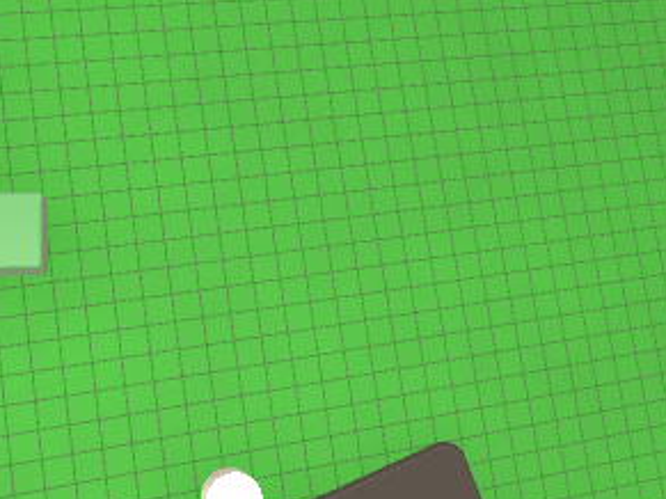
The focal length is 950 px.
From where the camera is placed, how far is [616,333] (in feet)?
1.601

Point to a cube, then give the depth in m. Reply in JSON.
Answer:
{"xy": [3, 234], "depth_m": 0.403}

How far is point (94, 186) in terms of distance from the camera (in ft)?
1.459

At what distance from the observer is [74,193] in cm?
44.2

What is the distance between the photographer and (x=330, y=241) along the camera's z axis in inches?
18.25

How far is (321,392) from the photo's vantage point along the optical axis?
453 mm

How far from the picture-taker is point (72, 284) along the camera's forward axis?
43.7 cm

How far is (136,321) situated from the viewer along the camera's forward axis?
0.440m

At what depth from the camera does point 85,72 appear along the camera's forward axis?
0.451 m
